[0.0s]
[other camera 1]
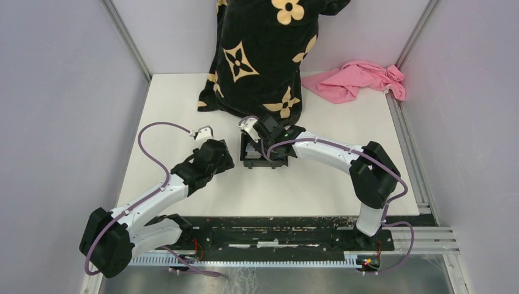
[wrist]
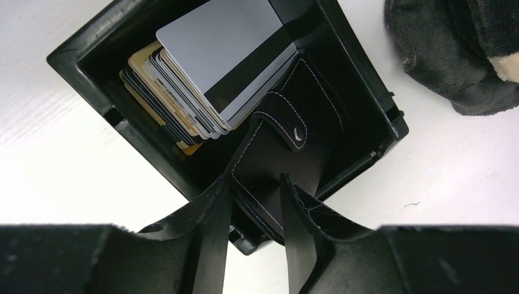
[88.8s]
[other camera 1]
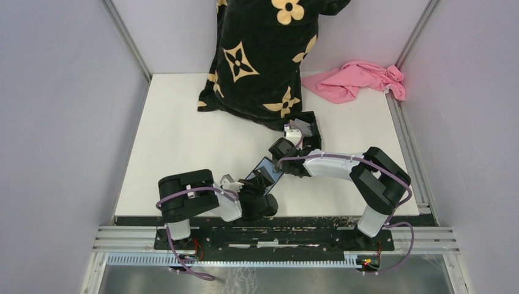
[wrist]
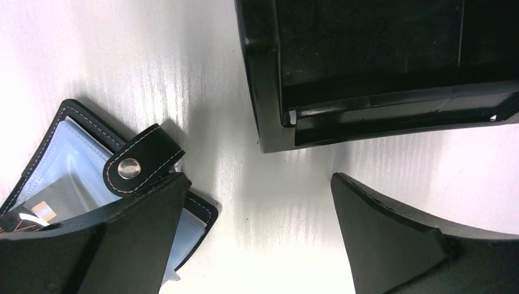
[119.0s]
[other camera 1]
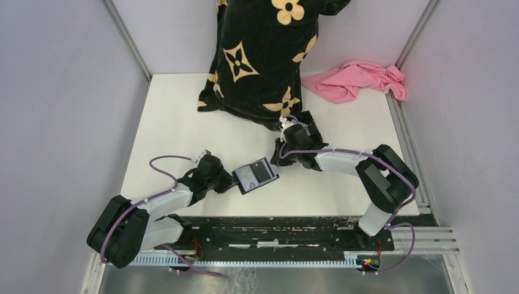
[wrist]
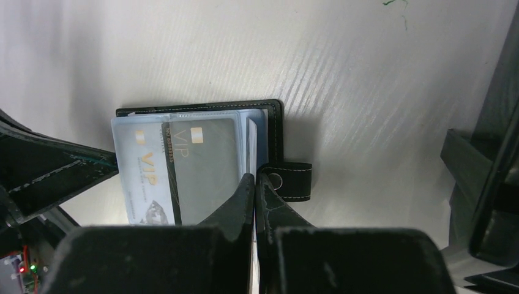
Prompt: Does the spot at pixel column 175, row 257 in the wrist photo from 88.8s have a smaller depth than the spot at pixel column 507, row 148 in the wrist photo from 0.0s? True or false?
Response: True

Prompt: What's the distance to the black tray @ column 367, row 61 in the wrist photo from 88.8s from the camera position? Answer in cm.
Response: 13.5

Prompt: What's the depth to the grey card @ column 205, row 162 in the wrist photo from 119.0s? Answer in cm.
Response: 18.8

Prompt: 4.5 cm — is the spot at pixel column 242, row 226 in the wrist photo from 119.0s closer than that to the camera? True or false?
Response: False

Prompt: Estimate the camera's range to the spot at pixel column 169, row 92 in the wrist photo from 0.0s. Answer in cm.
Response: 14.3

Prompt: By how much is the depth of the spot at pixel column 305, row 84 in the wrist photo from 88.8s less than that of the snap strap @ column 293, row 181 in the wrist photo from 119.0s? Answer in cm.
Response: 2.9

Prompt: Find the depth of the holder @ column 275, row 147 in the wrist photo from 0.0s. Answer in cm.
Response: 15.1

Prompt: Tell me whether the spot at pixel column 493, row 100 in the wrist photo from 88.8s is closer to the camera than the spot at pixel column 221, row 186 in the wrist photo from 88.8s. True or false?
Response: True

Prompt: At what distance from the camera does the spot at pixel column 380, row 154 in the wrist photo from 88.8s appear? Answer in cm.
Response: 14.9

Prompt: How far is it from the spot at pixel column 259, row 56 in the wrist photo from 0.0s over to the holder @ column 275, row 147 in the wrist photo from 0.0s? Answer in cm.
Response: 5.7

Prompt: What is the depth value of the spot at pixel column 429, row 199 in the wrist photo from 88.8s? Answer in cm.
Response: 15.6

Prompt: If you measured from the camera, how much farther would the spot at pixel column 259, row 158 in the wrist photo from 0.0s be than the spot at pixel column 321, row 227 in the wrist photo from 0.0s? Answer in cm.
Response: 6.7

